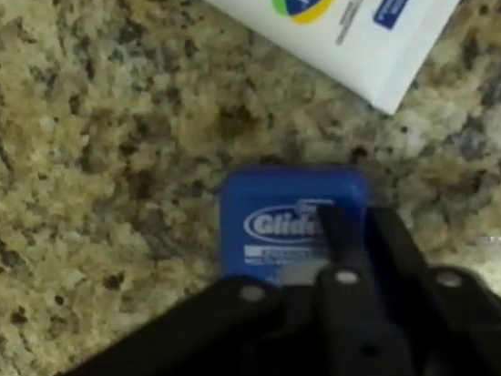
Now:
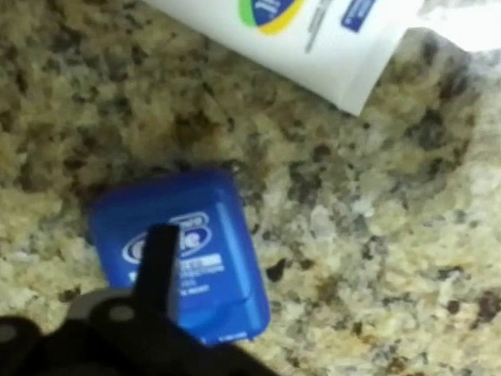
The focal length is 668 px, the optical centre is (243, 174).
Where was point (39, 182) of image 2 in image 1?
[97, 165]
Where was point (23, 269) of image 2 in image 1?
[75, 249]
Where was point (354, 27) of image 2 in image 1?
[387, 24]
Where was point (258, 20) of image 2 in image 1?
[290, 9]
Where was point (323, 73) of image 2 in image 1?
[357, 67]
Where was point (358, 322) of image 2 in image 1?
hidden
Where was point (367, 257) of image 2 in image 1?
hidden
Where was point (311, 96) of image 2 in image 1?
[348, 93]
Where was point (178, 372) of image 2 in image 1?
on the gripper
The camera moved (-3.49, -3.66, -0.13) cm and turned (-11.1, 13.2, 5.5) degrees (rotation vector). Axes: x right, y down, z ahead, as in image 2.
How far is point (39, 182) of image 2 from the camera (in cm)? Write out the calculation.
In image 1: (97, 165)
Lens distortion: small
Corrected for the turn = (97, 165) rotated by (11.1, -13.2, -5.5) degrees = (-88, 51)
Shift in y = 51 - 182 = -131 px
Pixels from centre = 51 - 174 = -123 px
Depth = (focal length * move down - pixels from centre * move ahead) / shift = (668 * (-3.66) - (-123) * (-0.13)) / (-131) = (-2444.88 - 15.99) / (-131) = -2460.87 / (-131) = 18.8 cm
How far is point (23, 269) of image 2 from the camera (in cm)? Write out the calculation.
In image 1: (75, 249)
Lens distortion: small
Corrected for the turn = (75, 249) rotated by (11.1, -13.2, -5.5) degrees = (-98, 145)
Shift in y = 145 - 269 = -124 px
Pixels from centre = 145 - 174 = -29 px
Depth = (focal length * move down - pixels from centre * move ahead) / shift = (668 * (-3.66) - (-29) * (-0.13)) / (-124) = (-2444.88 - 3.77) / (-124) = -2448.65 / (-124) = 19.7 cm
